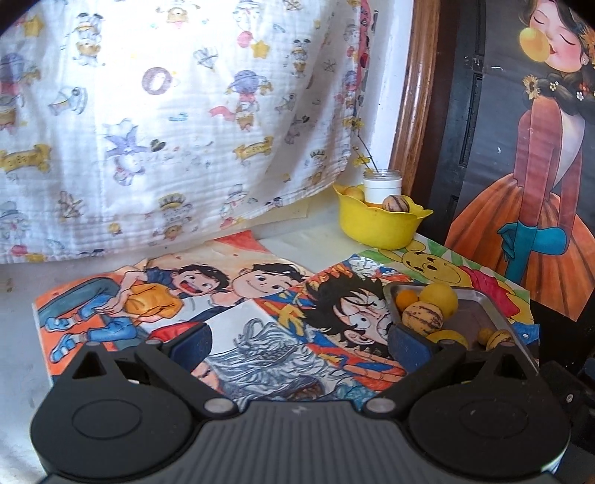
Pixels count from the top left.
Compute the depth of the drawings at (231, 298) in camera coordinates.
13 inches

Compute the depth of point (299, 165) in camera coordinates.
19 inches

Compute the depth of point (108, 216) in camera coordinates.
10 inches

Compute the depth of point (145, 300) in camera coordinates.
12 inches

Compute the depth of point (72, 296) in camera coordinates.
10 inches

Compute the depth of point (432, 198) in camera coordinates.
33 inches

